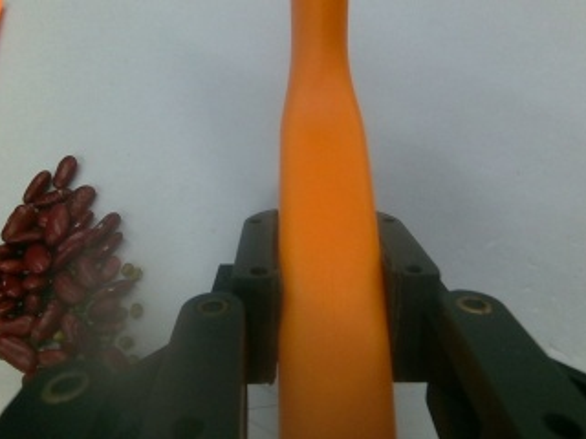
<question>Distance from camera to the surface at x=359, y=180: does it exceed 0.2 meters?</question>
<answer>No.</answer>
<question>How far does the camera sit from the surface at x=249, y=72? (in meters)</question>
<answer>Roughly 0.188 meters.</answer>
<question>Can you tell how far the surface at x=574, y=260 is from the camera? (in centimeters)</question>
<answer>Roughly 15.6 centimeters.</answer>
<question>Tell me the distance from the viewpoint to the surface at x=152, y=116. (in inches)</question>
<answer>Roughly 7.0 inches.</answer>
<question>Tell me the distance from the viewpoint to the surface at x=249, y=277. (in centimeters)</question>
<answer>Roughly 7.8 centimeters.</answer>
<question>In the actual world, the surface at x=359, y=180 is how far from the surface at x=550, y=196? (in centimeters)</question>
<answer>Roughly 11.3 centimeters.</answer>
